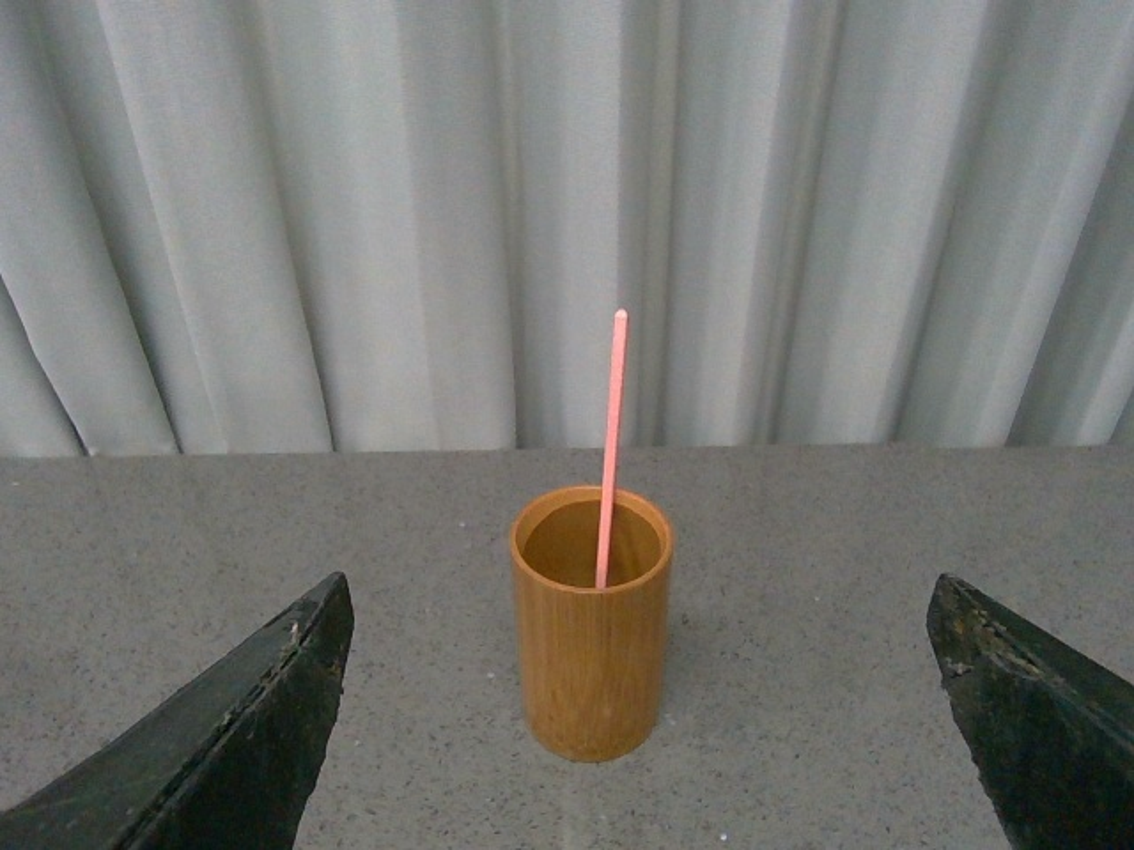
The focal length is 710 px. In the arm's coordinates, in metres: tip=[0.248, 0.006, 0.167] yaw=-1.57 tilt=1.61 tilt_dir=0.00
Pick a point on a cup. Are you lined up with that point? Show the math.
Cup: at (592, 645)
Where the gripper would land if lowered straight down: below the picture
Offset right in the picture ≈ -0.002 m
Offset up in the picture ≈ 0.166 m
Picture right, in the arm's axes = (cos(yaw), sin(yaw)) = (cos(-1.57), sin(-1.57)) = (0.001, -1.000)
Picture up, in the arm's axes = (-sin(yaw), cos(yaw)) = (1.000, 0.001)
Move = offset right * picture right + offset up * picture up = -0.002 * (0.001, -1.000) + 0.166 * (1.000, 0.001) = (0.166, 0.002) m
Goal = tip + move = (0.248, 0.006) + (0.166, 0.002) = (0.414, 0.008) m
Distance to move = sqrt(0.166^2 + 0.002^2) = 0.166 m
Lined up (within 0.02 m)? 0.166 >= 0.02, so no
